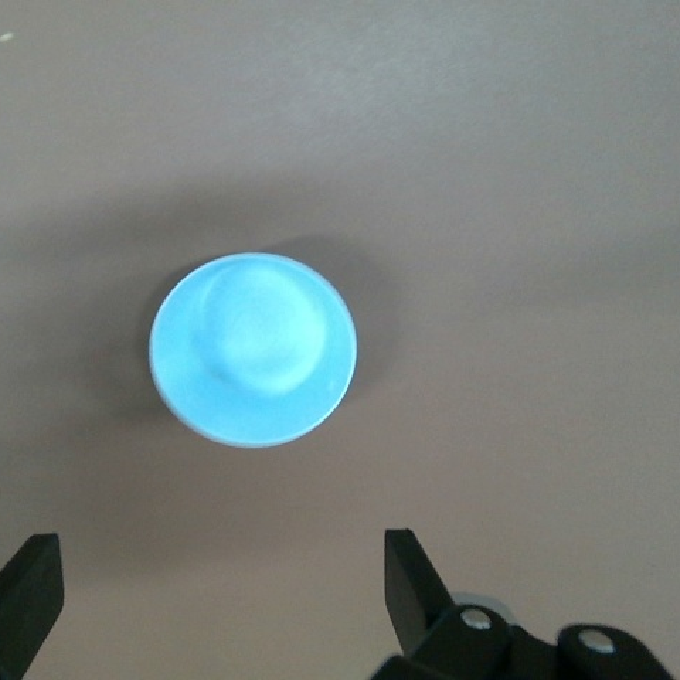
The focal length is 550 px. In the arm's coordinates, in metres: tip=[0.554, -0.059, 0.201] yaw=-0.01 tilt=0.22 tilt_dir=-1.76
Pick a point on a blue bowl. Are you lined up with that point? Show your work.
Blue bowl: pixel (251, 339)
Spot straight below the gripper: (252, 330)
Offset right in the image ≈ -0.001 m
Offset up in the image ≈ -0.006 m
Image right, in the arm's axes = (cos(yaw), sin(yaw)) = (cos(-0.01), sin(-0.01)) = (1.000, -0.010)
Image up, in the arm's axes = (-sin(yaw), cos(yaw)) = (0.010, 1.000)
Move = offset right * image right + offset up * image up = -0.001 * (1.000, -0.010) + (-0.006) * (0.010, 1.000) = (-0.001, -0.006) m
Goal = tip + move = (0.554, -0.059) + (-0.001, -0.006) = (0.553, -0.065) m
Length of the move = sqrt((-0.001)^2 + (-0.006)^2) = 0.006 m
Lined up (within 0.02 m)? 0.006 < 0.02, so yes
